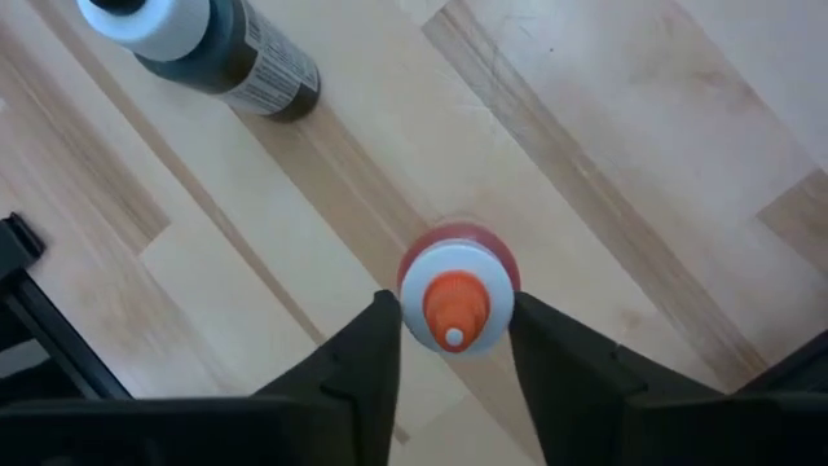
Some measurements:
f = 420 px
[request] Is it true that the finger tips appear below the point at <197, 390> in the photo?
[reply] No.
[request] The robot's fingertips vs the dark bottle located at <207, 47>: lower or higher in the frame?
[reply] In the frame, the robot's fingertips appear lower than the dark bottle located at <207, 47>.
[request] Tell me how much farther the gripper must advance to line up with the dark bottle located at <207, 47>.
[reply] Around 3.2 cm to go.
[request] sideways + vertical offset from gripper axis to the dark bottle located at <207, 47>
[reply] Go 6.9 cm left and 6.4 cm up.
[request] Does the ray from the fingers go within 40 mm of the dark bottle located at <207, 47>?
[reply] no
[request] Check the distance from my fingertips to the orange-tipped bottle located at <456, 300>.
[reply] About 1.8 cm.
